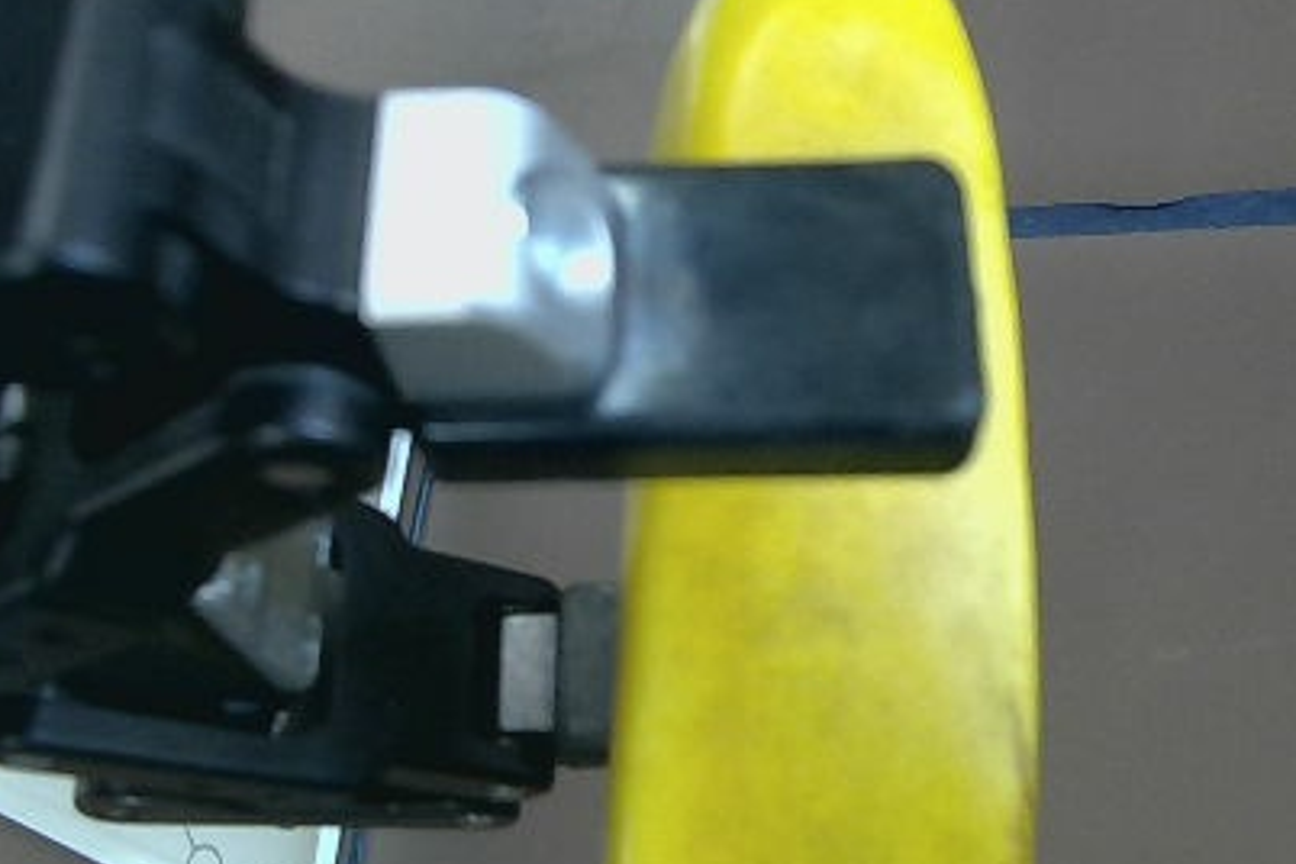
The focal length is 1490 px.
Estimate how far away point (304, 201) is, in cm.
9.7
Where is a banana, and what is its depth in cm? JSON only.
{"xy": [823, 743], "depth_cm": 12.0}
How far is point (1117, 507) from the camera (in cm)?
40.9
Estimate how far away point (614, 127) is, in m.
0.586
